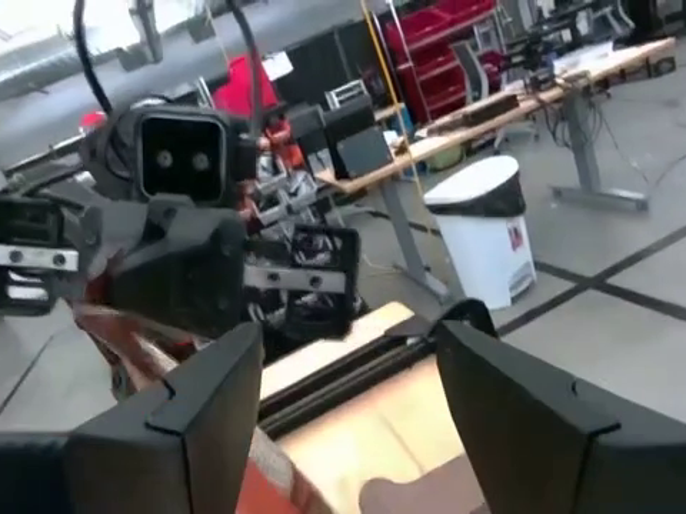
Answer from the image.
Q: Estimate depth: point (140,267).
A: 5.8 inches
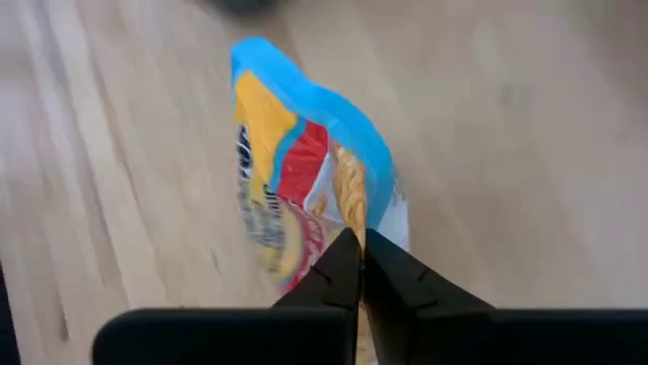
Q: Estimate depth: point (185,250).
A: 10.5 inches
